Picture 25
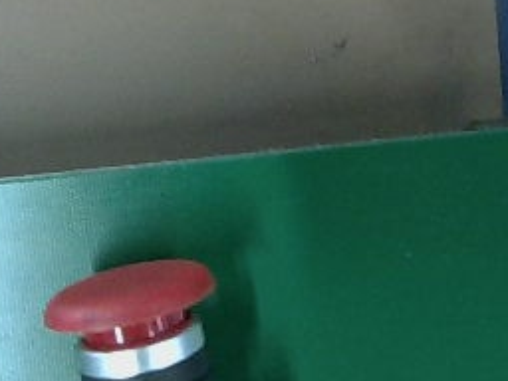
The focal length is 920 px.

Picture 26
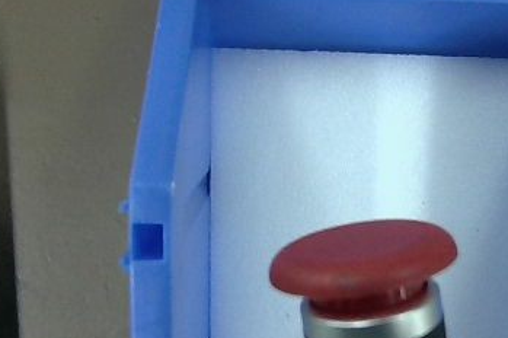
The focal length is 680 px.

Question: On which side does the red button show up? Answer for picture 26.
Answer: right

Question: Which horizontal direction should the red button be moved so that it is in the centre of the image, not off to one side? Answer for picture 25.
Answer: right

